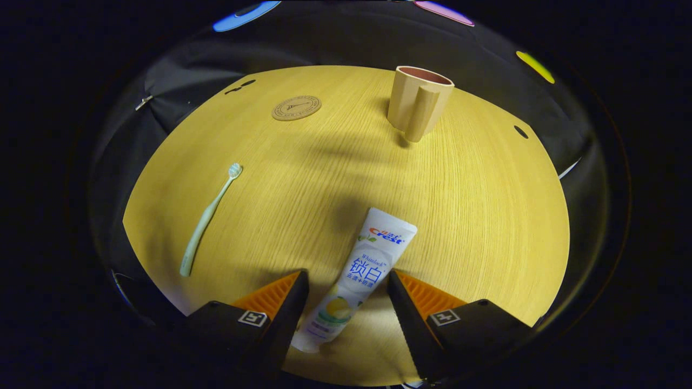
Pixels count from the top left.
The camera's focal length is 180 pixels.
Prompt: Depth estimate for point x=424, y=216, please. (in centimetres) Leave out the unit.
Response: 16.4

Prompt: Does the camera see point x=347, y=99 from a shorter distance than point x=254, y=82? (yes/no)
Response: yes

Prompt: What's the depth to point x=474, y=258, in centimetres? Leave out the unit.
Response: 13.9

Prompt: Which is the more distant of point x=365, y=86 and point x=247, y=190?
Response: point x=365, y=86

